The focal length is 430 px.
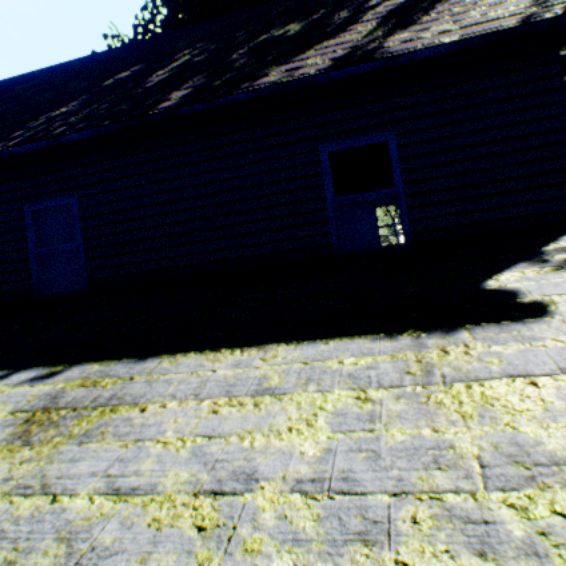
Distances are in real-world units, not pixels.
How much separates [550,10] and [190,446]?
6.12 m

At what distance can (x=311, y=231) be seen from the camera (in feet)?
19.4

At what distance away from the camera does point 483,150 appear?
5175 mm

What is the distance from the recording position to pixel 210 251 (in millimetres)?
6355

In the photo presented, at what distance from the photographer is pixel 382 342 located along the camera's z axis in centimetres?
296

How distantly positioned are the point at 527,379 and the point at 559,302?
1140 millimetres

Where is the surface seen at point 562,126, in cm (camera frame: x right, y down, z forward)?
(344, -193, 490)

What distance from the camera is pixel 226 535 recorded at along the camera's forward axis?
1.67 m

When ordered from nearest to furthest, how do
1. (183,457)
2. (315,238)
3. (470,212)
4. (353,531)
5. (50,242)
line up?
(353,531) < (183,457) < (470,212) < (315,238) < (50,242)

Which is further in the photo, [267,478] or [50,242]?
[50,242]

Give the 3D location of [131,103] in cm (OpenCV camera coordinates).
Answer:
(-246, -295, 687)

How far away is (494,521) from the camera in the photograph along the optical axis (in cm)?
146

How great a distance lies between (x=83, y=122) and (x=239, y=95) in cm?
289

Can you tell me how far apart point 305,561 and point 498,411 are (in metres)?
1.09

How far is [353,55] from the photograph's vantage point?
18.2 feet

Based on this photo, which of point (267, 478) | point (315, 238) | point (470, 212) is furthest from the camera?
point (315, 238)

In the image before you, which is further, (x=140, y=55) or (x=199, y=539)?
(x=140, y=55)

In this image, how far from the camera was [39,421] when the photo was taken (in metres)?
2.92

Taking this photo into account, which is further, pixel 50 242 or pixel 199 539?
pixel 50 242

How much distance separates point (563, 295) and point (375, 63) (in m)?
3.55

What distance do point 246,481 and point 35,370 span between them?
9.15 ft

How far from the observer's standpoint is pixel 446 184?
5.35 metres

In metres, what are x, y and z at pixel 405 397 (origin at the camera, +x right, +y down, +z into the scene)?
(0.64, 0.59, 2.27)
